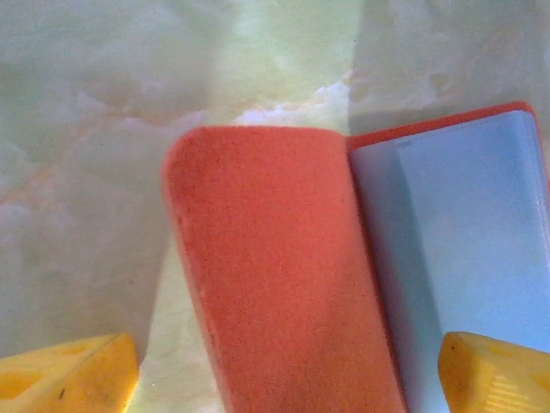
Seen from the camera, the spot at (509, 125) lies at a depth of 10.7 cm.
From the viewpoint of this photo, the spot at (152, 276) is 9.6 cm away.
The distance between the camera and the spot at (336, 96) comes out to 10.8 cm.
